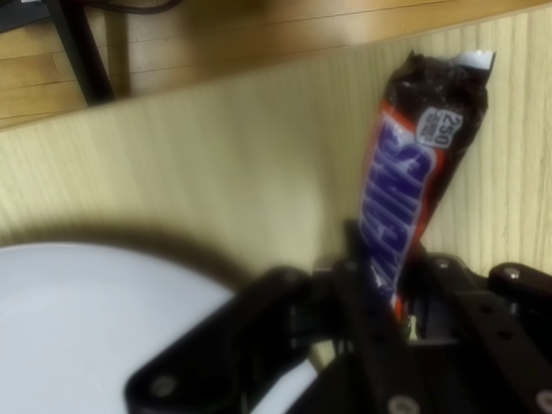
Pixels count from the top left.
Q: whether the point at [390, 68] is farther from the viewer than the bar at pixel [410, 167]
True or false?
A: true
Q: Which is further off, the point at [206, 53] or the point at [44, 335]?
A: point at [206, 53]
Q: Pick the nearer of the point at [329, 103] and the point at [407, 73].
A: point at [407, 73]
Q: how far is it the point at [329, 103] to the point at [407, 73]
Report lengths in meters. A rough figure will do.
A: 0.08
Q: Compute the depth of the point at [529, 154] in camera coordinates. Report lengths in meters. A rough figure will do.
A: 0.18
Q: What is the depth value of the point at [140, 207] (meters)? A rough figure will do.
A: 0.21
